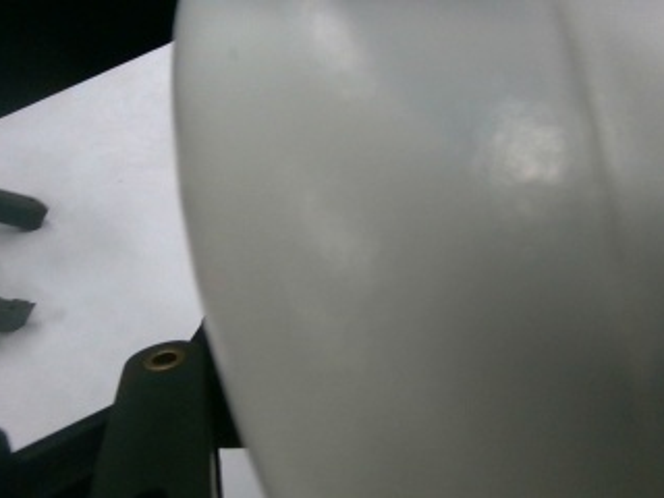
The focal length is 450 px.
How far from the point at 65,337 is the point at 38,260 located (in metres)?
0.072

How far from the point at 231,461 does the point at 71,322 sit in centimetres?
14.0

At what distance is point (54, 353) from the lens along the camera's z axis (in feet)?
0.921

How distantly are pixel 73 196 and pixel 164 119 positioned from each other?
0.104m

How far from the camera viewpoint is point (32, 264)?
12.73 inches

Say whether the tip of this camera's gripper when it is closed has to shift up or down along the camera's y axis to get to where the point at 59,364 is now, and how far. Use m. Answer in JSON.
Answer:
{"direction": "down", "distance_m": 0.061}

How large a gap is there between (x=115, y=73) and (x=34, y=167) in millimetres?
136

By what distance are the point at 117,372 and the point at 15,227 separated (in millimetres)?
157

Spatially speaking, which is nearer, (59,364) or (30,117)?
(59,364)

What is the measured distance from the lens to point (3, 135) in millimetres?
412

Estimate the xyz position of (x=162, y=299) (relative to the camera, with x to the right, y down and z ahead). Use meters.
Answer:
(-0.108, 0.033, 0.298)

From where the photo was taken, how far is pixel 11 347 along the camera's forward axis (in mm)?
286

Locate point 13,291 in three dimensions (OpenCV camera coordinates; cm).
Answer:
(-20.8, 2.8, 31.1)

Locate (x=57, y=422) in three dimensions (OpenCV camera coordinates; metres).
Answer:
(-0.149, 0.094, 0.256)

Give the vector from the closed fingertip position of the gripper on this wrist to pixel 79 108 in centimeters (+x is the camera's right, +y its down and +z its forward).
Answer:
(-24.7, -13.5, 31.8)

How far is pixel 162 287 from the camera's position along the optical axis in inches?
11.97

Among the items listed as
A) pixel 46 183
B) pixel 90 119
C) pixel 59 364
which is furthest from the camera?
pixel 90 119

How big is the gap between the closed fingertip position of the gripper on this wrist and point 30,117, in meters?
0.446

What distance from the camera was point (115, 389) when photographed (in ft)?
0.869

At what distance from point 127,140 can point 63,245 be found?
0.372 feet

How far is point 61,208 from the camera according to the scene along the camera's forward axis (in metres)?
0.354

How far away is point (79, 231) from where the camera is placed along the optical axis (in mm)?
338

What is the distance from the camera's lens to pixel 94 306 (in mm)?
299

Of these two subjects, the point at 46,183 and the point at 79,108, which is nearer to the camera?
the point at 46,183

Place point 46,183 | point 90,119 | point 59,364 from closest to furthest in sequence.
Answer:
point 59,364 → point 46,183 → point 90,119

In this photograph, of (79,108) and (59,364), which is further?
(79,108)
